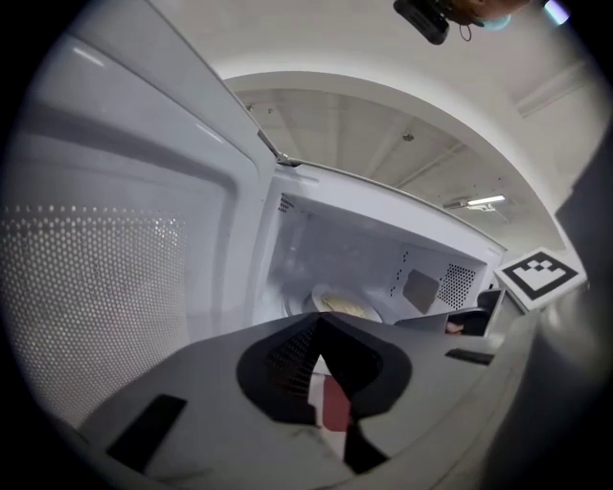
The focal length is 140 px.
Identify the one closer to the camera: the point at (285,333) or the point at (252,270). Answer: The point at (285,333).
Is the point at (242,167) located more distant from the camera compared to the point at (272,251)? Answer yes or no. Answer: No.
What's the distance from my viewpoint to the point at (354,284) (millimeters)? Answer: 392 mm.
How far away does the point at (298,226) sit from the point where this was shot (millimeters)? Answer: 344 mm.
